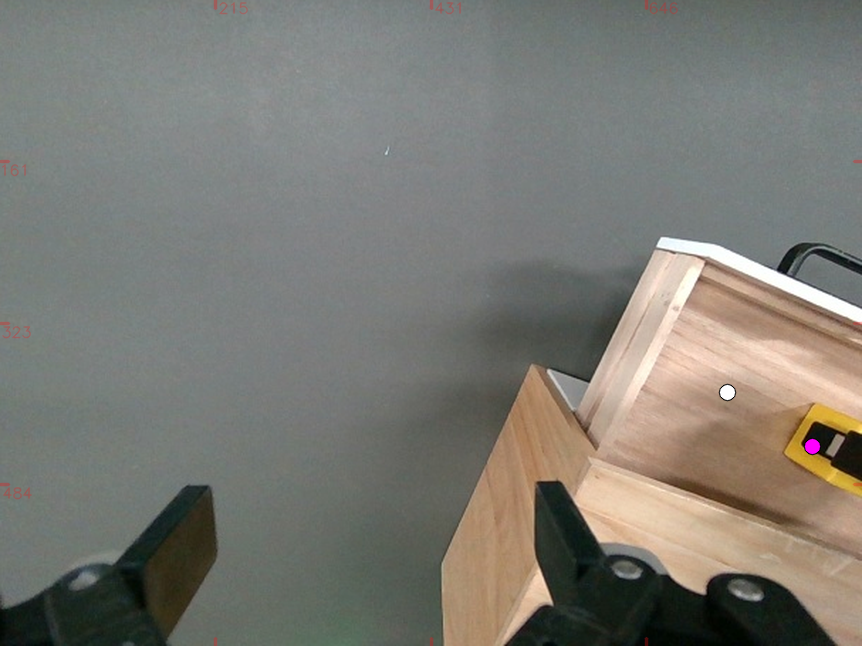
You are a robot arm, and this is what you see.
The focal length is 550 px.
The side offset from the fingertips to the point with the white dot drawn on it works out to 0.25 m to the right.
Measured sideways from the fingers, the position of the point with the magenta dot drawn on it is 0.30 m to the right.
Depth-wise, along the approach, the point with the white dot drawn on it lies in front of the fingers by 0.25 m.
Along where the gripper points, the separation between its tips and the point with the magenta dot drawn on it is 0.23 m.
